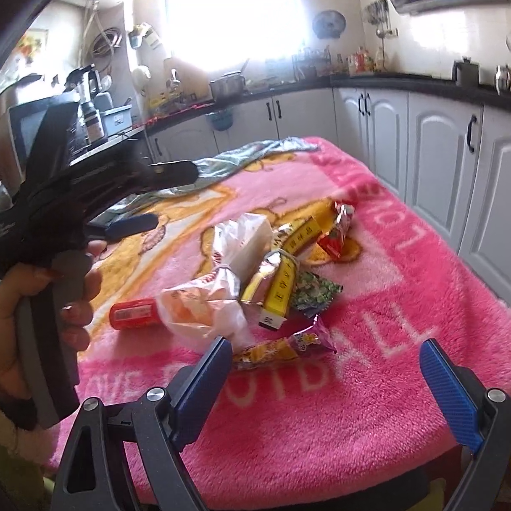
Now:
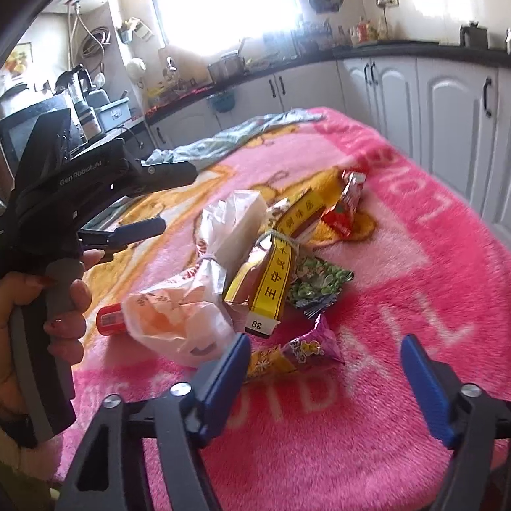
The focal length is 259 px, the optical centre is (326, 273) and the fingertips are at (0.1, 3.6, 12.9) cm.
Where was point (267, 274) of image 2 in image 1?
[276, 282]
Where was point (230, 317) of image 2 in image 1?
[244, 314]
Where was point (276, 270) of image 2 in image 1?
[283, 280]
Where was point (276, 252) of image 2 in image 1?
[283, 266]
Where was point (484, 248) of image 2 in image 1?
[449, 270]
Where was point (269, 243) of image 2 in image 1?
[278, 258]
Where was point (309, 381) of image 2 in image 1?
[306, 367]
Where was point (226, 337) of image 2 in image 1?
[242, 329]
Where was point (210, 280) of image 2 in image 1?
[228, 285]
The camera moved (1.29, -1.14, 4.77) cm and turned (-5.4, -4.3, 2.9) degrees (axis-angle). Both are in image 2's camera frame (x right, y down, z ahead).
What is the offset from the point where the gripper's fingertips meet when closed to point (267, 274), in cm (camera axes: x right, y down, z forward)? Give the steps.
Same point in image 1: (276, 282)
Lens distortion: small
Without the rotation = (276, 282) rotated by (5.4, 4.3, -2.9) degrees = (296, 260)
Disparity in x = 296 − 267 = 29 px
Pixels from centre = 296 − 326 = -30 px
Depth = (focal length × move right − pixels from centre × move ahead) ÷ disparity = (259 × 1.29 − (-30) × 4.77) ÷ 29 = (334.11 − (-143.1)) ÷ 29 = 477.21 ÷ 29 = 16.5 cm
Right of the camera = (x − centre x) × depth ÷ focal length = (267 − 326) × 16.5 ÷ 259 = -3.8 cm
Down from the camera = (y − centre y) × depth ÷ focal length = (274 − 273) × 16.5 ÷ 259 = 0.1 cm
Offset = (right, down, depth) − fingertips = (-3.8, 0.1, 16.5) − (0.1, 3.6, 12.9) = (-3.9, -3.5, 3.6) cm
Is that point where the fingertips would close? no
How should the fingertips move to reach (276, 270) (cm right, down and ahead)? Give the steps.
Same point in image 1: (283, 280)
Lens distortion: small
Without the rotation = (283, 280) rotated by (5.4, 4.3, -2.9) degrees = (303, 257)
Disparity in x = 303 − 276 = 27 px
Pixels from centre = 303 − 326 = -23 px
Depth = (focal length × move right − pixels from centre × move ahead) ÷ disparity = (259 × 1.29 − (-23) × 4.77) ÷ 27 = (334.11 − (-109.71)) ÷ 27 = 443.82 ÷ 27 = 16.4 cm
Right of the camera = (x − centre x) × depth ÷ focal length = (276 − 326) × 16.4 ÷ 259 = -3.2 cm
Down from the camera = (y − centre y) × depth ÷ focal length = (270 − 273) × 16.4 ÷ 259 = -0.2 cm
Offset = (right, down, depth) − fingertips = (-3.2, -0.2, 16.4) − (0.1, 3.6, 12.9) = (-3.3, -3.8, 3.5) cm
Is that point where the fingertips would close? no
